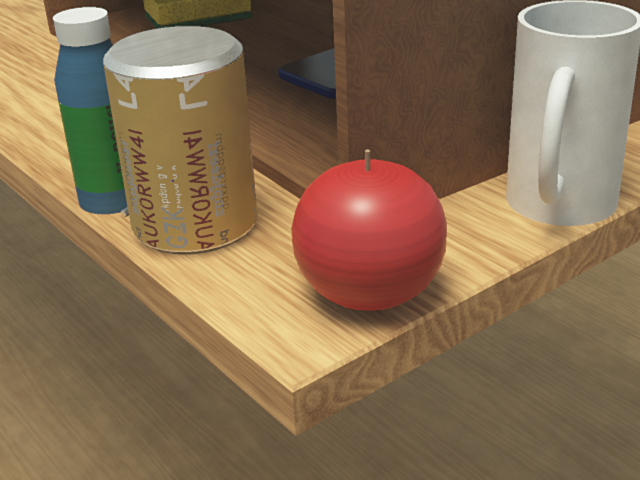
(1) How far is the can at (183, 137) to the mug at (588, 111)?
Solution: 21.5 centimetres
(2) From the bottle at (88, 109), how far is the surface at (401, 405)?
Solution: 88.9 centimetres
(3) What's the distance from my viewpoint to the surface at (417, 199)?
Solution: 43.3 centimetres
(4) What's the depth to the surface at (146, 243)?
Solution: 52.1 centimetres
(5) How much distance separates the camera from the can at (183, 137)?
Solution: 47.9 centimetres
